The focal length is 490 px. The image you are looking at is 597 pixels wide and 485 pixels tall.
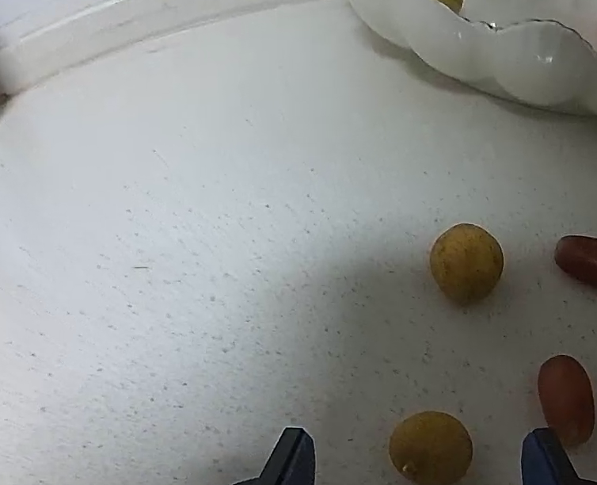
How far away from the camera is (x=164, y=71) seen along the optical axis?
0.324m

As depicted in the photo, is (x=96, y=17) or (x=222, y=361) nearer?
(x=222, y=361)

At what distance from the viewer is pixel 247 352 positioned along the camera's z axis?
16.7 centimetres

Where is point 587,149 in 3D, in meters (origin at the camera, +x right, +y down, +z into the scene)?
(0.145, -0.053, 0.217)

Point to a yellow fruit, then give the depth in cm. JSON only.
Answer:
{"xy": [430, 448], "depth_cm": 11.7}

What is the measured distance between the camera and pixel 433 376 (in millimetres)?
149

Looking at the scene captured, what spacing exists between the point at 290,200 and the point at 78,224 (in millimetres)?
109

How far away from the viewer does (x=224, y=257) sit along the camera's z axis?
0.197 meters

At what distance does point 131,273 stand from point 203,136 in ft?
0.302

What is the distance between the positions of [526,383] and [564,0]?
0.345 meters

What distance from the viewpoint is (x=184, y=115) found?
27.7 centimetres

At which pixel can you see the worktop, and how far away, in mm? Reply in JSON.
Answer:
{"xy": [145, 292], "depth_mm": 192}

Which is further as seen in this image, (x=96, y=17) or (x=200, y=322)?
(x=96, y=17)

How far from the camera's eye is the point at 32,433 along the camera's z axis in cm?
15.8

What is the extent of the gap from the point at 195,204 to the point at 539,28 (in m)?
0.166

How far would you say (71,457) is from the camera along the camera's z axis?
5.88 inches

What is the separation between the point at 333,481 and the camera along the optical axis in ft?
0.433

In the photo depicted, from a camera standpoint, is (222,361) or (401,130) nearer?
(222,361)

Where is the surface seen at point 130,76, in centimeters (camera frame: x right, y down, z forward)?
(-12.8, -12.3, 33.1)
